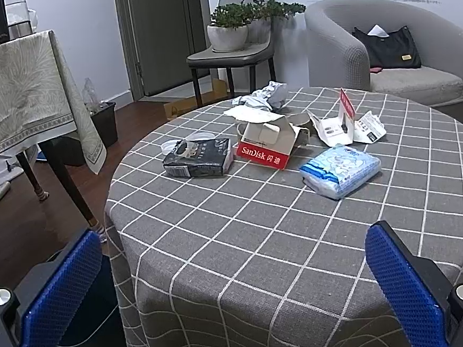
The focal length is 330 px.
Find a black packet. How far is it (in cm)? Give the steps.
Location: (198, 160)
Endpoints: (163, 160), (233, 155)
Size in pixels = √((233 − 163)² + (160 − 155)²) = 70 px
Real size ≈ 8.0 cm
Distance from the camera = focal length × real size / size in pixels = 330 × 8.0 / 70 = 37.7 cm
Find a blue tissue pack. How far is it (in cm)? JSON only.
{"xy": [341, 170], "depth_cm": 30.6}
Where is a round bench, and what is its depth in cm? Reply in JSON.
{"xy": [287, 231], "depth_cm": 26.2}
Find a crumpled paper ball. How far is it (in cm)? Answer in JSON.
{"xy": [267, 96], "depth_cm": 49.5}
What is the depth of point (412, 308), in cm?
7.3
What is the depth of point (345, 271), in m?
0.208
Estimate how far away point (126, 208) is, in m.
0.316
